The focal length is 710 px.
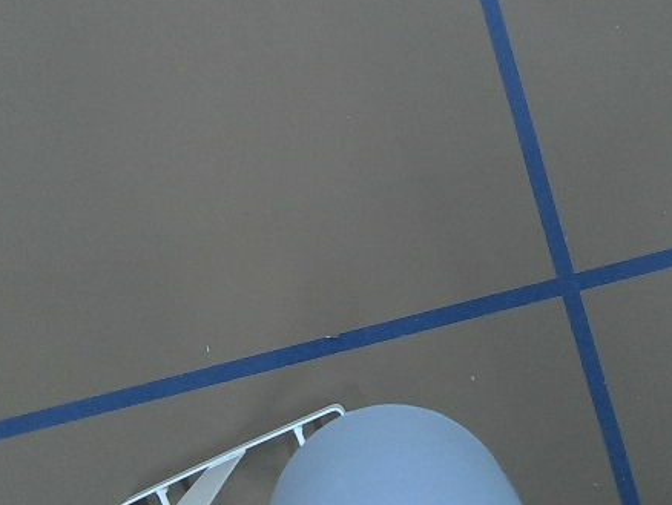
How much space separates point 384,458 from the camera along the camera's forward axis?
161 millimetres

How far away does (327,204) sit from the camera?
1.319 feet

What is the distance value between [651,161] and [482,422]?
0.576 ft

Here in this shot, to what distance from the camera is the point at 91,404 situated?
399 millimetres

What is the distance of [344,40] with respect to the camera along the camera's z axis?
1.338 feet

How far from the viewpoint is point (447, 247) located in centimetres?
39.9

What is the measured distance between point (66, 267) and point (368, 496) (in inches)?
11.87

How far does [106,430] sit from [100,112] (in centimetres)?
17.8

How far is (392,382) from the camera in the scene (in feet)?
1.295

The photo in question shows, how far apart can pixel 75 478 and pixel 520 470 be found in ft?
0.798

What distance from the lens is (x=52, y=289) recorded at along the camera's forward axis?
15.89 inches

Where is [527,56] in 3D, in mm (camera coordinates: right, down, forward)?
(110, -113, 404)

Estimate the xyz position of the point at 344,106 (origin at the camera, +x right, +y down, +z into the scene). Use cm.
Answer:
(0.5, -8.3, 40.5)

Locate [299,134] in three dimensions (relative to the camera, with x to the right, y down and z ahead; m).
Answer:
(-0.020, -0.067, 0.405)

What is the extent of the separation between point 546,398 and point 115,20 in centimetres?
32.5

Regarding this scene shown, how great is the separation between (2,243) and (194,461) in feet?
0.533

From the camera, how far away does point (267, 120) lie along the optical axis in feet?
1.333

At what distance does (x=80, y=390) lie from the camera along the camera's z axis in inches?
15.73
